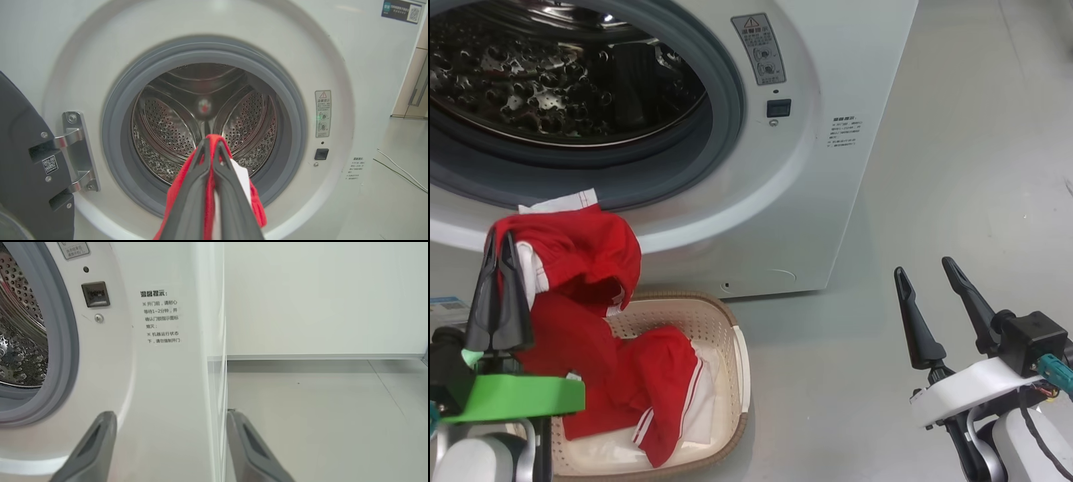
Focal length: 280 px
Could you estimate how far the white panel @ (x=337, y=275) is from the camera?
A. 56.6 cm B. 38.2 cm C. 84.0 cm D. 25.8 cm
C
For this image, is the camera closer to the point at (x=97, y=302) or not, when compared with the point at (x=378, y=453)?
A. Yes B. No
A
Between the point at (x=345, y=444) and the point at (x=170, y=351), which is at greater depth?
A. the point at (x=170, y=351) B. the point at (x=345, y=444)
B
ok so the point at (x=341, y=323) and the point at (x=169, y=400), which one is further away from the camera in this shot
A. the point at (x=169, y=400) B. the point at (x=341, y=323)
B
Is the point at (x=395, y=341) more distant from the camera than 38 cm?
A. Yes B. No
A
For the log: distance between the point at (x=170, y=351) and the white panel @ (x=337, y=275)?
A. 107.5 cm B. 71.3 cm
B
